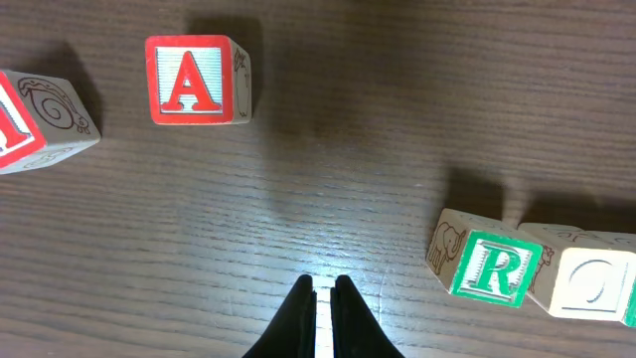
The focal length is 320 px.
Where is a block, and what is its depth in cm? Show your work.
Position in the image: (197, 64)
Endpoints: (199, 36), (199, 124)
Span in pixels = 124 - 36 = 88 px
Actual span ~ 3.0 cm
Depth = focal length * actual span / span in pixels = 320 * 3.0 / 88 = 10.9 cm
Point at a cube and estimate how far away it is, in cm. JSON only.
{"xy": [482, 257], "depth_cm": 12.3}
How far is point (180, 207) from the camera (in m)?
0.151
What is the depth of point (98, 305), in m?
0.160
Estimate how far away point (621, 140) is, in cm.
14.5
